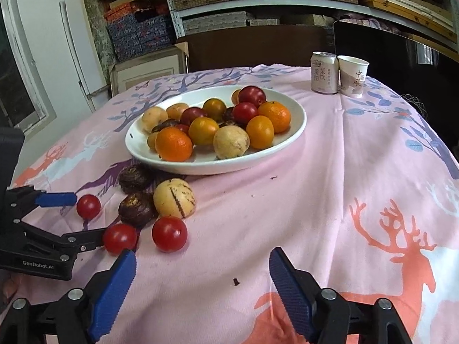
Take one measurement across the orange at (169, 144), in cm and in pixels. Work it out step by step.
Real span ≈ 4.4 cm
Edges: (155, 144), (192, 144)
Apparent span = 192 - 155 = 37 px
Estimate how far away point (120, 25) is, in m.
1.166
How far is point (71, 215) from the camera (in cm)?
24.7
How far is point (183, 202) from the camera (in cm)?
19.6
